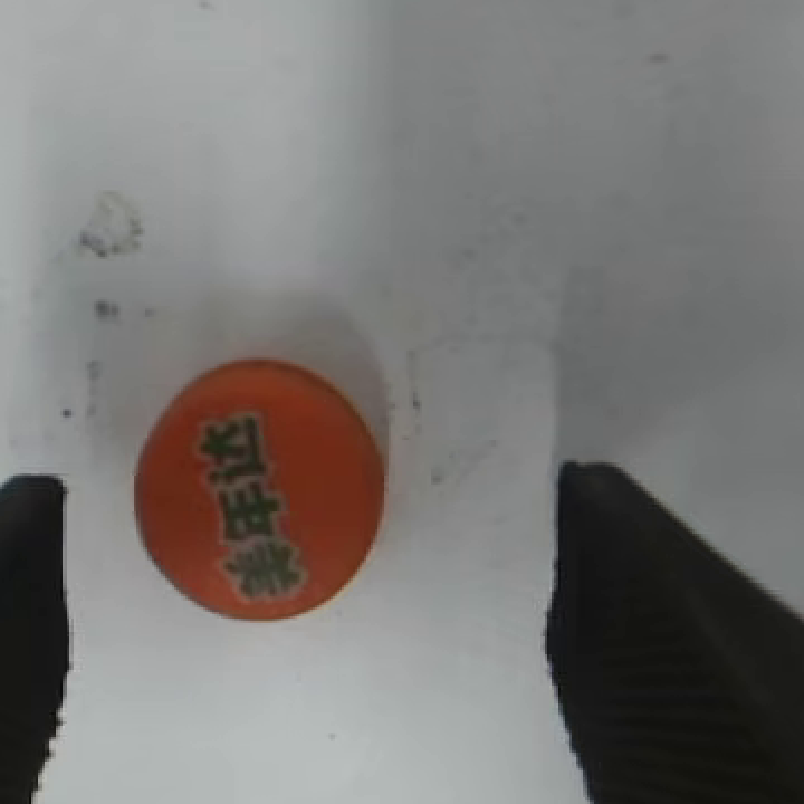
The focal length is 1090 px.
depth at the cap at pixel (262, 483) (millimetres): 123
hand lateral shift for the cap at pixel (262, 483) (millimetres): 5 left
